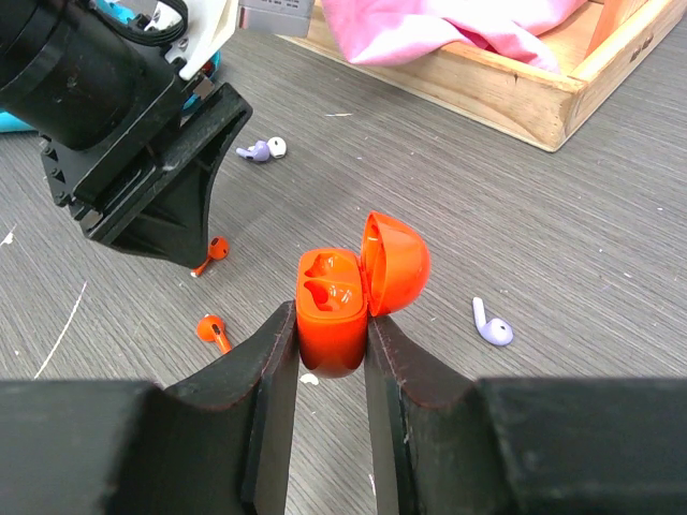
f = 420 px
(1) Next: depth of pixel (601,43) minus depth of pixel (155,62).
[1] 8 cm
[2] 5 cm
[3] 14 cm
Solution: 3
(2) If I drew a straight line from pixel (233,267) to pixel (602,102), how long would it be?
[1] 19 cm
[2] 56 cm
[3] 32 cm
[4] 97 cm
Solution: 3
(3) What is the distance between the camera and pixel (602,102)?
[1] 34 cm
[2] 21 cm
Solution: 1
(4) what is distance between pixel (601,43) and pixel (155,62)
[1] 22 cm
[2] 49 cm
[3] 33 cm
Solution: 3
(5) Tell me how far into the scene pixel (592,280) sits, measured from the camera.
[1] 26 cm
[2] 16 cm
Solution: 1
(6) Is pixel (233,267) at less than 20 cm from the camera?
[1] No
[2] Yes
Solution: 1
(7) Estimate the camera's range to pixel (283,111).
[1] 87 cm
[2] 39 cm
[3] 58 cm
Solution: 2
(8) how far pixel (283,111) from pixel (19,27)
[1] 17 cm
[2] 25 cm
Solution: 2
